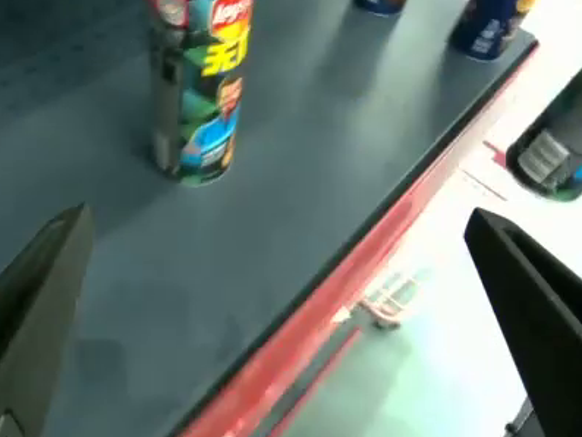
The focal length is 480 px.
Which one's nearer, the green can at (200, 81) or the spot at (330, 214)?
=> green can at (200, 81)
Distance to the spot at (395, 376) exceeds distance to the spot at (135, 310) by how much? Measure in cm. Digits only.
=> 104.2
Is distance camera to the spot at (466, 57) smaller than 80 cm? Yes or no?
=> Yes
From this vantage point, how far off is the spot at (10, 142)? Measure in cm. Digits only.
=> 39.5
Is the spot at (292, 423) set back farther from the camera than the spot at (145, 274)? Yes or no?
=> Yes
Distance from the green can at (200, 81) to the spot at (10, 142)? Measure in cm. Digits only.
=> 20.3
